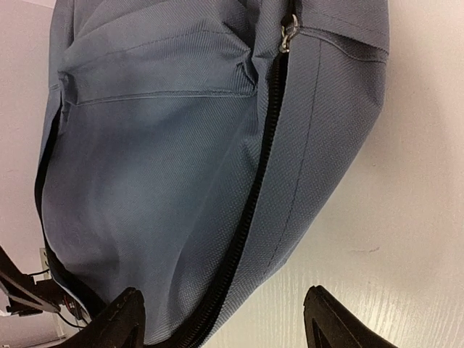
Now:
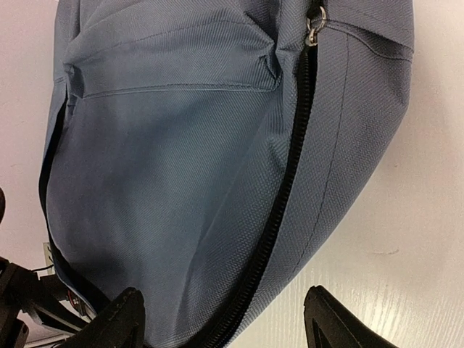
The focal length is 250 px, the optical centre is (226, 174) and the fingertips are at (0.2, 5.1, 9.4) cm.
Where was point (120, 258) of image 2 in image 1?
[112, 259]
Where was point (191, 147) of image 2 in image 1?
[177, 151]
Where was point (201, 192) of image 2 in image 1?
[186, 193]
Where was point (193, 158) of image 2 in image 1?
[179, 161]
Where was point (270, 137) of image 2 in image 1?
[244, 139]
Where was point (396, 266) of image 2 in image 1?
[379, 263]
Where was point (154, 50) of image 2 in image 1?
[143, 59]
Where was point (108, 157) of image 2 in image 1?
[100, 162]
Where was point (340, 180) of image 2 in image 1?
[311, 178]
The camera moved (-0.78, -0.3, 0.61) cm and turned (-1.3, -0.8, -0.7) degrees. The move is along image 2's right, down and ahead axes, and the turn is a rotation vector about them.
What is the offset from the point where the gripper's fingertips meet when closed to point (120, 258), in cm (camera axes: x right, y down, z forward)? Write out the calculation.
Match in image 1: (112, 259)
Lens distortion: too large to triangulate
Depth by eye ≈ 17.4 cm
Right of the camera ≈ -8.2 cm
Down from the camera ≈ 6.5 cm
Offset = (right, down, depth) − fingertips = (-8.2, 6.5, 17.4) − (0.2, 5.1, 9.4) = (-8.4, 1.4, 8.0) cm
Between the fingers? no
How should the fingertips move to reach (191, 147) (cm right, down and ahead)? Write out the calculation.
Match in image 1: (177, 151)
Lens distortion: too large to triangulate
Depth by eye ≈ 15.1 cm
Right of the camera = (x − centre x) × depth ÷ focal length = (191 − 226) × 15.1 ÷ 250 = -2.1 cm
Down from the camera = (y − centre y) × depth ÷ focal length = (147 − 174) × 15.1 ÷ 250 = -1.6 cm
Offset = (right, down, depth) − fingertips = (-2.1, -1.6, 15.1) − (0.2, 5.1, 9.4) = (-2.3, -6.7, 5.7) cm
Between the fingers? no
